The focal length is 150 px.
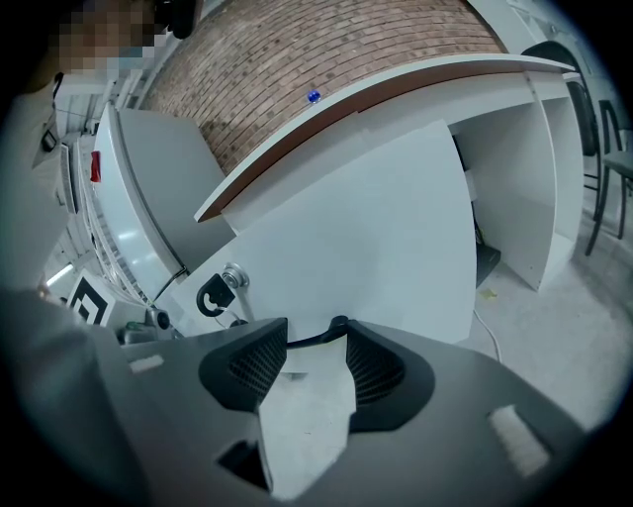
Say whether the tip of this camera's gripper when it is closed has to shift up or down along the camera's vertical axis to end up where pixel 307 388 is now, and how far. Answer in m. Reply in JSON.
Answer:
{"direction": "down", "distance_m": 0.553}

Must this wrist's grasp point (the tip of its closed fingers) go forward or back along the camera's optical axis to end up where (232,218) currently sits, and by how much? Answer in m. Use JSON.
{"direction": "forward", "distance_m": 0.179}

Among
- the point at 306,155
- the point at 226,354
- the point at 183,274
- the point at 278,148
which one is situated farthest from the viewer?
the point at 183,274

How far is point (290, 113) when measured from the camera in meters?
0.588

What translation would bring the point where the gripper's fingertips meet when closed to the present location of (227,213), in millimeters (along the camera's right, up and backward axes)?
(-180, 130, -175)

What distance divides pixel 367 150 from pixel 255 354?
26.8 centimetres

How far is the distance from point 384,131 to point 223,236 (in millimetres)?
660

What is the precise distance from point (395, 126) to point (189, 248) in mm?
644

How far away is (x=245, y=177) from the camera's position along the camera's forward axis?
0.696ft

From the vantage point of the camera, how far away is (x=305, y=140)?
201mm

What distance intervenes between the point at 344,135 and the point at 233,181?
0.180 m

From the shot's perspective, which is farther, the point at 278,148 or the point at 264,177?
the point at 264,177

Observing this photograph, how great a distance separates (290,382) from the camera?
22.15 inches

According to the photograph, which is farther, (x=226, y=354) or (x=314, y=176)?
(x=314, y=176)

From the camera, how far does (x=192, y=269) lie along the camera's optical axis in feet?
1.354

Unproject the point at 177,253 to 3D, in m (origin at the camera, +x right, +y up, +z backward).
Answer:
(-0.453, -0.011, -0.381)

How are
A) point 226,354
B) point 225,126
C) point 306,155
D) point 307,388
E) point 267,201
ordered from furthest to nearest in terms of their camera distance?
point 225,126, point 307,388, point 267,201, point 306,155, point 226,354

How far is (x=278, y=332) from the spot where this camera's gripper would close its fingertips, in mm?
27

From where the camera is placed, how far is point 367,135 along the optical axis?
0.622 feet

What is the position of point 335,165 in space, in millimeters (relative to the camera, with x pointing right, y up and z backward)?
(28, 132, -217)

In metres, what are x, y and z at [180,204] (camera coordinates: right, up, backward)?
(-0.519, 0.174, -0.438)

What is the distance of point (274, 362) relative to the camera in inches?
3.17

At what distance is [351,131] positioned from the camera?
0.620 ft

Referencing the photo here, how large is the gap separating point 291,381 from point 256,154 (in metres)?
0.837

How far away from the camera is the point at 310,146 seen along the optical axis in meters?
0.206

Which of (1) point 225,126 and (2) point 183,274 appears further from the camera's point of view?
(1) point 225,126

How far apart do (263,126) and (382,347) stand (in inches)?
37.44
